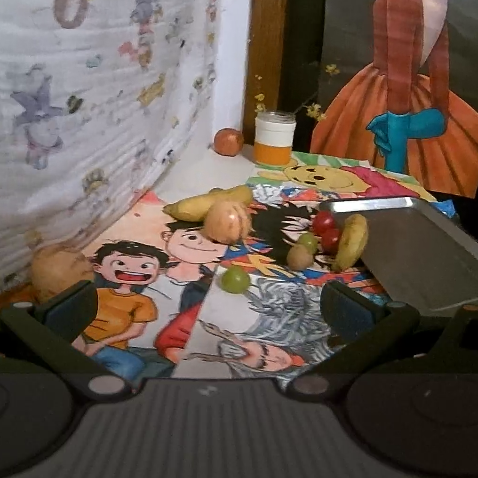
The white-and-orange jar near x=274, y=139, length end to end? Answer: ~11.4 cm
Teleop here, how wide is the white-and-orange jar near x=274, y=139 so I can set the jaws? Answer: ~7.9 cm
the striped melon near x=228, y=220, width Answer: ~5.3 cm
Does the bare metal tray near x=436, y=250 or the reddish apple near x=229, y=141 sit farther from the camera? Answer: the reddish apple
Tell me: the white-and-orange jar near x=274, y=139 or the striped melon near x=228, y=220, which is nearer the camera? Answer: the striped melon
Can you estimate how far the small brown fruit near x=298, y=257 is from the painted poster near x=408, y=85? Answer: ~80.0 cm
